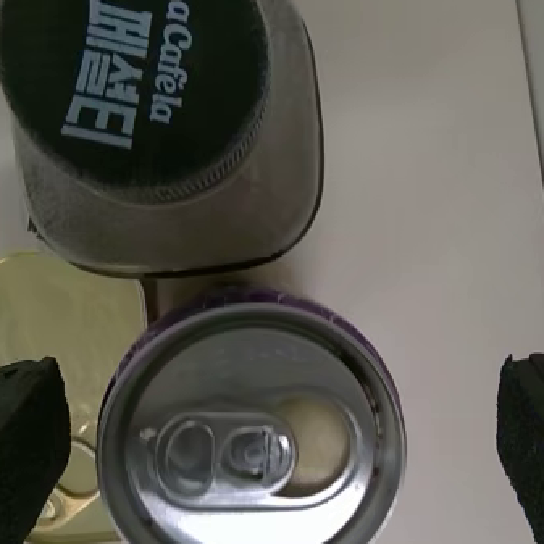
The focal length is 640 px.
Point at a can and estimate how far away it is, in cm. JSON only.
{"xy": [254, 438], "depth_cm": 11.2}
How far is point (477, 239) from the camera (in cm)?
27.0
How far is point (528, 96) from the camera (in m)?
0.266
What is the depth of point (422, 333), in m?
0.271
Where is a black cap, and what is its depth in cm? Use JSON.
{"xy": [131, 50], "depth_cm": 9.0}
